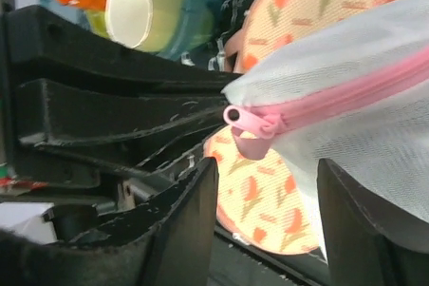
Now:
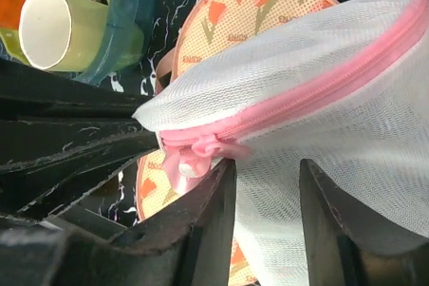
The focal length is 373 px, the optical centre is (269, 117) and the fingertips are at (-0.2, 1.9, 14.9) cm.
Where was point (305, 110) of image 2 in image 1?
[363, 101]
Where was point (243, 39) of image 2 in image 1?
[306, 23]
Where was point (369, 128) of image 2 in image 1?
[428, 123]
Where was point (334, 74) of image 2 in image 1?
[396, 68]
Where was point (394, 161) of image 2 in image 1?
out of view
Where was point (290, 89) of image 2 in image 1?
[352, 80]
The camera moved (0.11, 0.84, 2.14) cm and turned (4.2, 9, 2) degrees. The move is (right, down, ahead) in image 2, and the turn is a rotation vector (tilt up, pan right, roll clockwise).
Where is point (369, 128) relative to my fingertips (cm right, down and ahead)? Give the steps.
Same point in image 1: (428, 123)
Lens distortion: small
Corrected for the turn = (428, 123) rotated by (-4.2, -9, -2) degrees = (364, 145)
Disparity in y = 145 − 128 = 17 px
Pixels from centre = 145 − 117 = 28 px
Depth = (focal length × move down − pixels from centre × move ahead) / disparity = (373 × 0.84 − 28 × 2.14) / 17 = (313.32 − 59.92) / 17 = 253.4 / 17 = 14.9 cm
Right of the camera = (x − centre x) × depth / focal length = (369 − 269) × 14.9 / 373 = 4.0 cm
Down from the camera = (y − centre y) × depth / focal length = (128 − 117) × 14.9 / 373 = 0.4 cm
From the fingertips = (right, down, depth) − fingertips = (4.0, 0.4, 14.9) − (-0.2, 1.9, 14.9) = (4.2, -1.5, 0.0) cm
If I closed now, would that point be between the fingertips? maybe
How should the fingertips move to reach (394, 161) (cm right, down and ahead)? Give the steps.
Same point in image 1: out of view, so can't triangulate
Estimated depth ≈ 16.1 cm
Right of the camera = (x − centre x) × depth / focal length = (394 − 269) × 16.1 / 373 = 5.4 cm
Down from the camera = (y − centre y) × depth / focal length = (161 − 117) × 16.1 / 373 = 1.9 cm
From the fingertips = (right, down, depth) − fingertips = (5.4, 1.9, 16.1) − (-0.2, 1.9, 14.9) = (5.6, 0.0, 1.2) cm
If I closed now, would that point be between the fingertips? no
